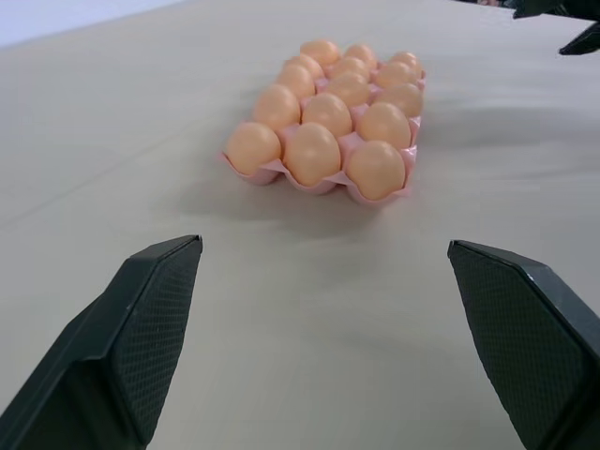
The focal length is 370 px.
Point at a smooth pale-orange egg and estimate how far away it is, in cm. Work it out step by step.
Position in the image: (311, 157)
Endpoints: (288, 170), (334, 137)
Size in pixels = √((334 - 288)² + (170 - 137)²) = 57 px
Real size ≈ 3.7 cm
Depth = focal length · real size / size in pixels = 370 · 3.7 / 57 = 24.0 cm
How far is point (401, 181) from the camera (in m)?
0.240
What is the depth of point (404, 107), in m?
0.279
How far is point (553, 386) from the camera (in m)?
0.062
